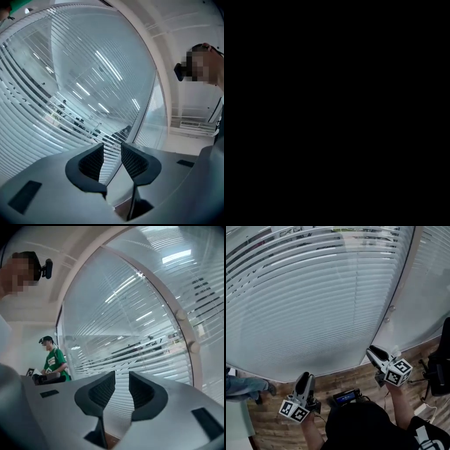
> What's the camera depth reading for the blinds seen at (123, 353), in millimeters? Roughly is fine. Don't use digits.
Two hundred sixty-six millimetres
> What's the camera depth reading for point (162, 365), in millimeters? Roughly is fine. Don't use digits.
One hundred sixty-eight millimetres
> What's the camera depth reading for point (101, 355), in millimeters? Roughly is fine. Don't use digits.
Three hundred forty-six millimetres
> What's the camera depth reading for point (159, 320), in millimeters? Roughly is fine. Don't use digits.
One hundred seventy-two millimetres
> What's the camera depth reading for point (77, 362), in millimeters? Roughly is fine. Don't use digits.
Five hundred forty-eight millimetres
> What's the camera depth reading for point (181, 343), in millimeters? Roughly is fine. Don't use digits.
One hundred thirty-one millimetres
